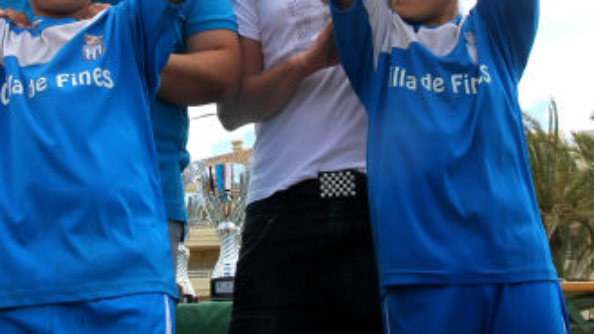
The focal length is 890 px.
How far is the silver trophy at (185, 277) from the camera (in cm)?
300.8
